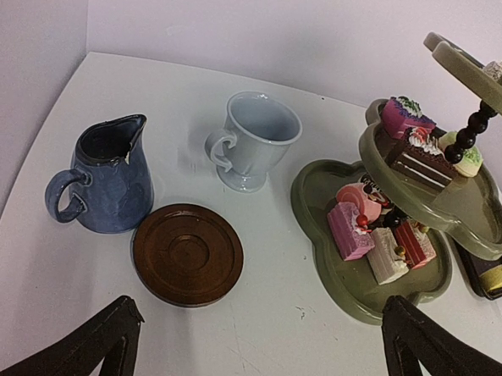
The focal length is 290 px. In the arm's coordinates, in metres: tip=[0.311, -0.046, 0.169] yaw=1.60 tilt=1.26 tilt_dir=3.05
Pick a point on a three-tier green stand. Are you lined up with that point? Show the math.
Three-tier green stand: pixel (339, 284)
Spot straight below the gripper: (194, 361)
Offset right in the picture ~ 0.144 m
Offset up in the picture ~ 0.090 m
Picture right, in the arm's axes = (cos(yaw), sin(yaw)) = (cos(1.60), sin(1.60)) = (-0.029, 1.000)
Picture up, in the arm's axes = (-sin(yaw), cos(yaw)) = (-1.000, -0.029)
Move = offset right * picture right + offset up * picture up = 0.144 * (-0.029, 1.000) + 0.090 * (-1.000, -0.029) = (-0.094, 0.141) m
Target = tip + move = (0.311, -0.046) + (-0.094, 0.141) = (0.217, 0.095) m
Distance to move = sqrt((-0.094)**2 + 0.141**2) = 0.169 m
Lined up (within 0.02 m)? 0.169 >= 0.02, so no
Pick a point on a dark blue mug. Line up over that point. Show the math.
Dark blue mug: pixel (106, 177)
Spot straight below the gripper: (194, 361)
Offset right in the picture ~ -0.106 m
Offset up in the picture ~ 0.119 m
Picture right, in the arm's axes = (cos(yaw), sin(yaw)) = (cos(1.60), sin(1.60)) = (-0.029, 1.000)
Picture up, in the arm's axes = (-sin(yaw), cos(yaw)) = (-1.000, -0.029)
Move = offset right * picture right + offset up * picture up = -0.106 * (-0.029, 1.000) + 0.119 * (-1.000, -0.029) = (-0.116, -0.109) m
Target = tip + move = (0.311, -0.046) + (-0.116, -0.109) = (0.195, -0.155) m
Distance to move = sqrt((-0.116)**2 + (-0.109)**2) = 0.159 m
Lined up before moving (within 0.02 m)? 0.159 >= 0.02, so no
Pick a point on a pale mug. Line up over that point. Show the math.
Pale mug: pixel (255, 143)
Spot straight below the gripper: (194, 361)
Offset right in the picture ~ 0.020 m
Offset up in the picture ~ 0.193 m
Picture right, in the arm's axes = (cos(yaw), sin(yaw)) = (cos(1.60), sin(1.60)) = (-0.029, 1.000)
Picture up, in the arm's axes = (-sin(yaw), cos(yaw)) = (-1.000, -0.029)
Move = offset right * picture right + offset up * picture up = 0.020 * (-0.029, 1.000) + 0.193 * (-1.000, -0.029) = (-0.194, 0.014) m
Target = tip + move = (0.311, -0.046) + (-0.194, 0.014) = (0.117, -0.032) m
Distance to move = sqrt((-0.194)**2 + 0.014**2) = 0.195 m
Lined up before moving (within 0.02 m)? 0.195 >= 0.02, so no
